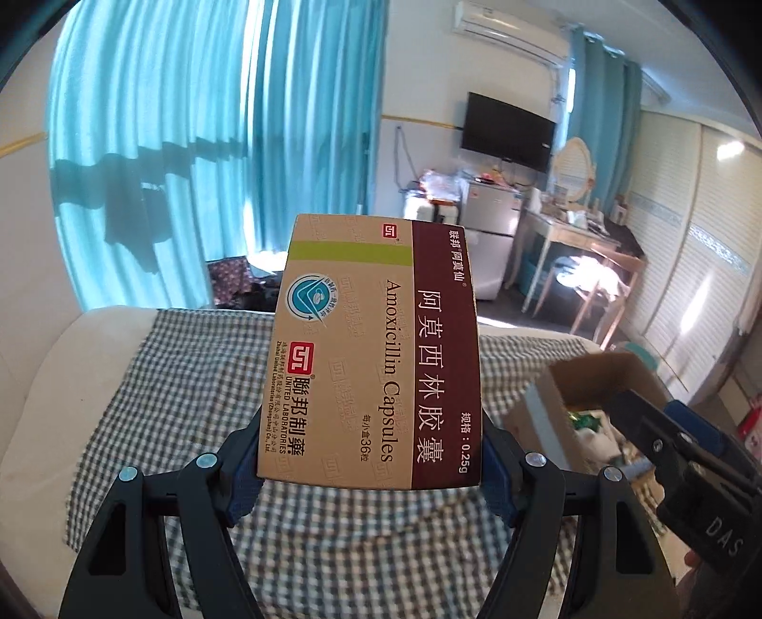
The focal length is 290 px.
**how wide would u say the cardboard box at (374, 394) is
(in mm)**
roughly 72 mm

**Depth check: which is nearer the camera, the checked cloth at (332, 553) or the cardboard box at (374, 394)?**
Going with the cardboard box.

